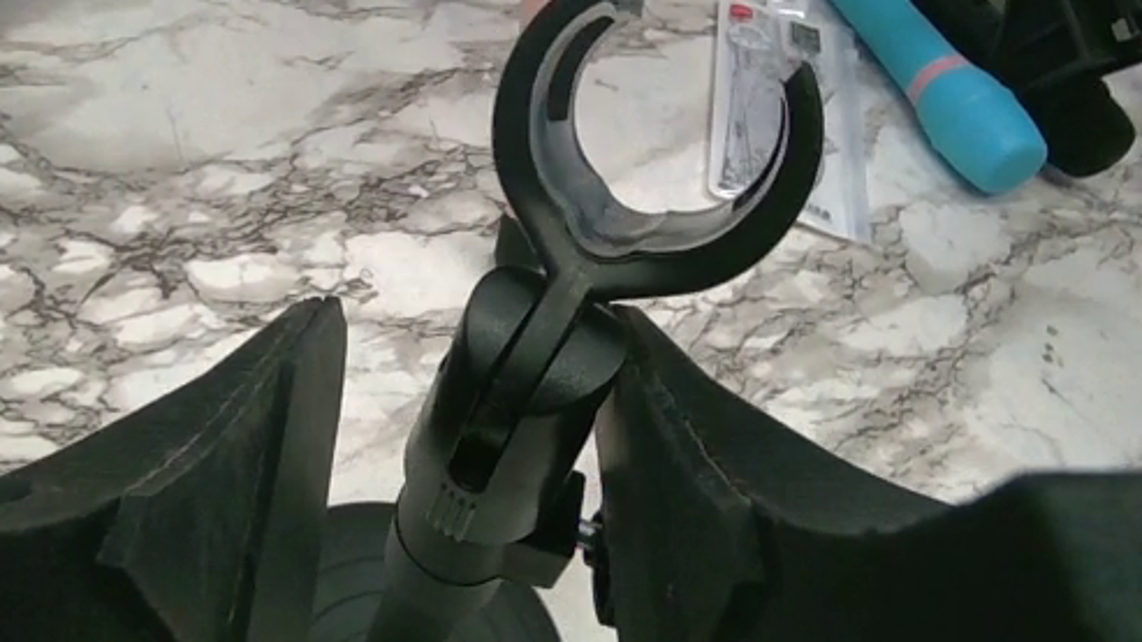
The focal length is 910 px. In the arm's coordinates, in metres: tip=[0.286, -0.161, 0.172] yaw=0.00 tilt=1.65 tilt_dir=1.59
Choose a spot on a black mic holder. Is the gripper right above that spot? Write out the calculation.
Black mic holder: pixel (598, 265)
Going straight down, the gripper lands at: (467, 325)
Error right in the image ~ 0.011 m
Error up in the image ~ -0.013 m (measured in the arm's xy plane; from this camera angle, the point appears above the landing spot)
Image right, in the arm's axes = (cos(yaw), sin(yaw)) = (cos(0.00), sin(0.00)) = (1.000, 0.000)
Image up, in the arm's axes = (-sin(yaw), cos(yaw)) = (0.000, 1.000)
Move = error right * image right + error up * image up = 0.011 * (1.000, 0.000) + (-0.013) * (0.000, 1.000) = (0.011, -0.013) m
New position = tip + move = (0.286, -0.161) + (0.011, -0.013) = (0.297, -0.174) m
Distance to move = sqrt(0.011**2 + (-0.013)**2) = 0.017 m
Lined up (within 0.02 m)? 0.017 < 0.02, so yes
